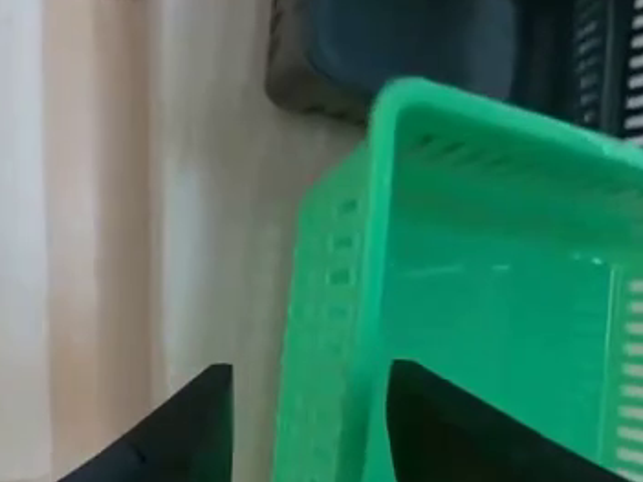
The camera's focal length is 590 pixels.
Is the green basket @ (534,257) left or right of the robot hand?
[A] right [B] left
A
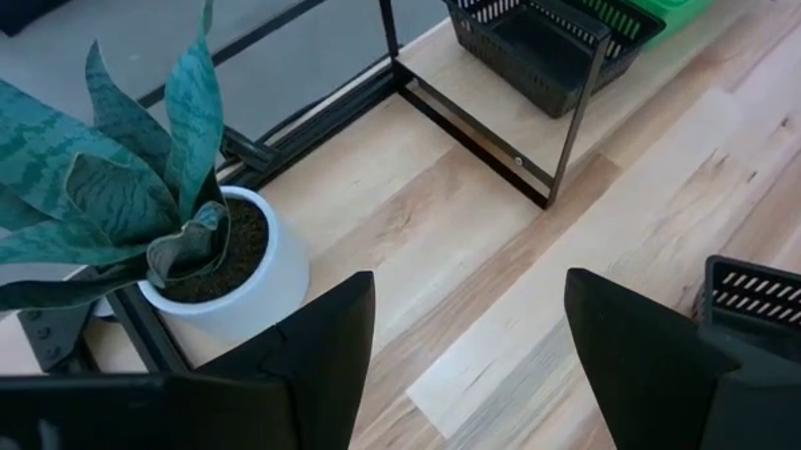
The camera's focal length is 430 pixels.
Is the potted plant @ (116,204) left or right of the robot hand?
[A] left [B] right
A
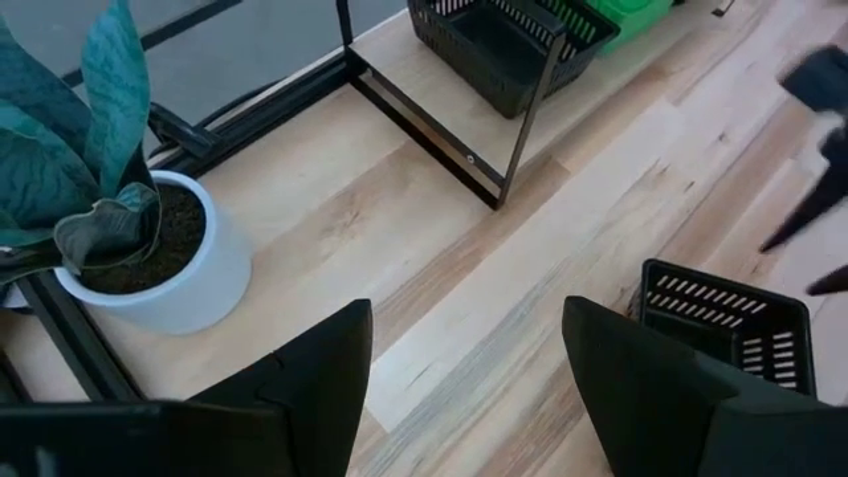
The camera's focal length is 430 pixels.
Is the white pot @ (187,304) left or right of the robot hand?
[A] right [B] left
B
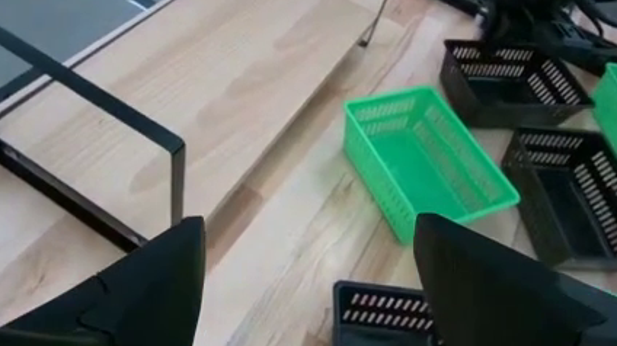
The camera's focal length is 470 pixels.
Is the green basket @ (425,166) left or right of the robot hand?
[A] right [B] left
A
